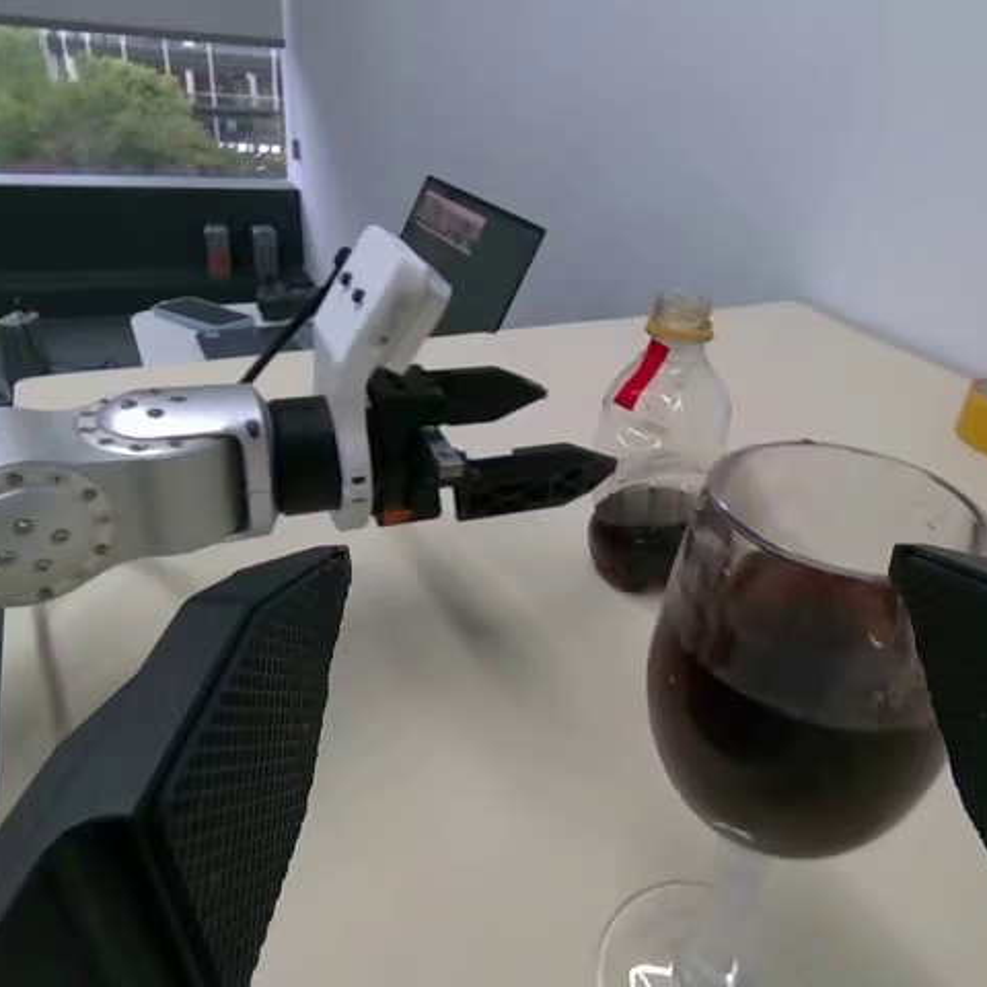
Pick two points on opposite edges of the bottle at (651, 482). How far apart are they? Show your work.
True size ≈ 14.2 cm
Endpoints: (630, 590), (689, 298)
Size in the image = √((689 − 630)² + (590 − 298)²) = 298 px
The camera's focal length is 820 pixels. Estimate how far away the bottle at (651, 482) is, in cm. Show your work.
Distance = focal length × true size ÷ size in the image = 820 × 14.2 ÷ 298 = 39.1 cm
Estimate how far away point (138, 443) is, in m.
0.279
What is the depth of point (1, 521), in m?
0.255
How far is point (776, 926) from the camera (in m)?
0.264
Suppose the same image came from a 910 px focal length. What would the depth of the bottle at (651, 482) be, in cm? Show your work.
Distance = focal length × true size ÷ size in the image = 910 × 14.2 ÷ 298 = 43.4 cm
